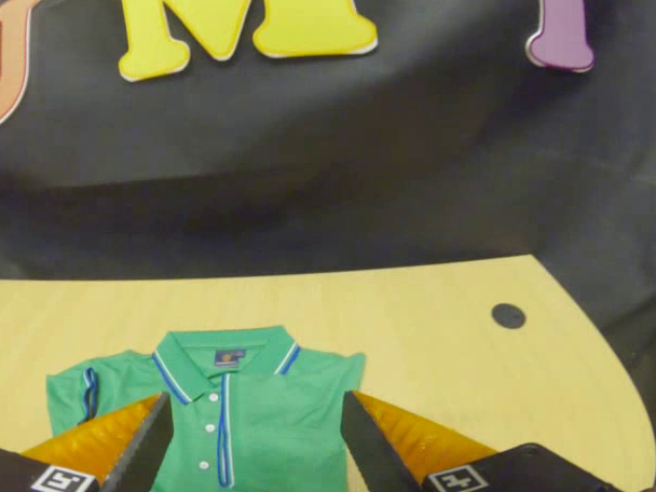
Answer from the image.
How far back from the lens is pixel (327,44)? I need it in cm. 35.3cm.
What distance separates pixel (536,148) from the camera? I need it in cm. Approximately 44.6cm.
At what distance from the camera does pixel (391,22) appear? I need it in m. 0.335m, roughly.
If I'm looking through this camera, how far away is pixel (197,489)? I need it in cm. Depth: 21.7cm.
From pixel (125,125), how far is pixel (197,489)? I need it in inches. About 20.1in.
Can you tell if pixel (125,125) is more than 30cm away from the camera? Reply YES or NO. YES.
